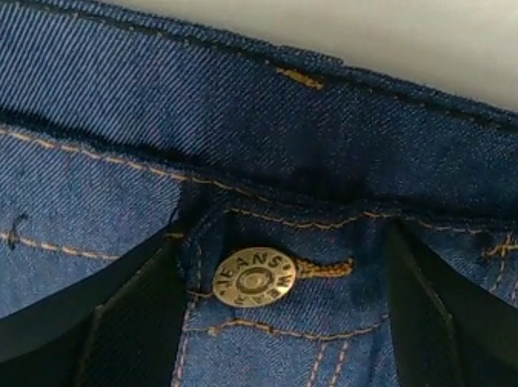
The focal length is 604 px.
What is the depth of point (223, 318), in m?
0.147
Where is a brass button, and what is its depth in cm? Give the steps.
Position in the image: (254, 278)
Opposite edges: (214, 277), (299, 277)
Size in pixels = 299 − 214 = 85 px
True size ≈ 1.9 cm
Depth = focal length × true size ÷ size in pixels = 604 × 1.9 ÷ 85 = 13.5 cm
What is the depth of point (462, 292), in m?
0.099
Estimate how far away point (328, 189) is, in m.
0.129
